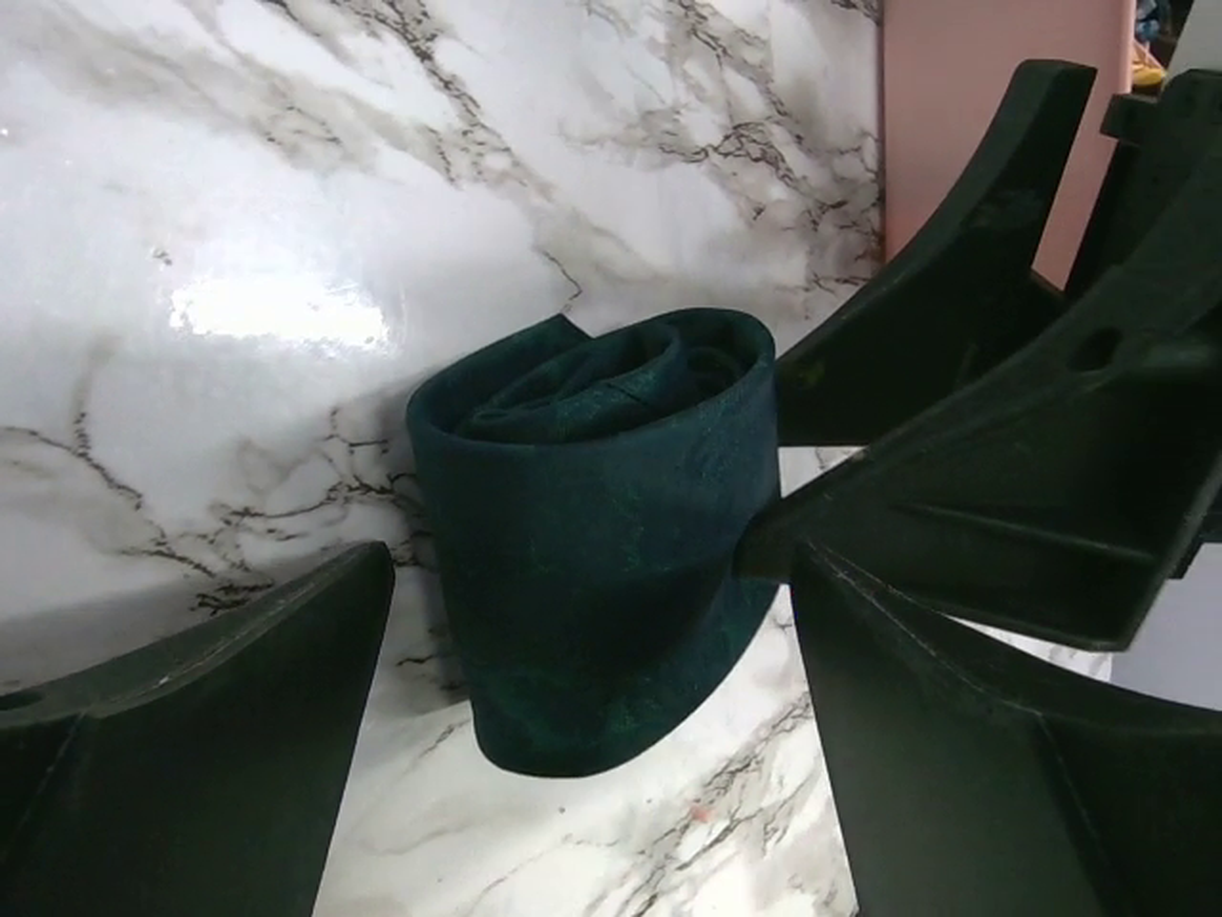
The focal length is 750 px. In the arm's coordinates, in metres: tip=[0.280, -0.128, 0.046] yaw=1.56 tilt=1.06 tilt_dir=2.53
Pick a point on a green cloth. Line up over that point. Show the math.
Green cloth: pixel (596, 472)
Going straight down, the gripper lands at: (584, 561)
Offset right in the picture ~ -0.012 m
Offset up in the picture ~ 0.019 m
Picture right, in the arm's axes = (cos(yaw), sin(yaw)) = (cos(1.56), sin(1.56)) = (0.011, 1.000)
Picture up, in the arm's axes = (-sin(yaw), cos(yaw)) = (-1.000, 0.011)
Move = offset right * picture right + offset up * picture up = -0.012 * (0.011, 1.000) + 0.019 * (-1.000, 0.011) = (-0.019, -0.012) m
Goal = tip + move = (0.280, -0.128) + (-0.019, -0.012) = (0.261, -0.140) m
Length of the move = sqrt((-0.019)**2 + (-0.012)**2) = 0.022 m
Lined up before the move (within 0.02 m)? 0.022 >= 0.02, so no
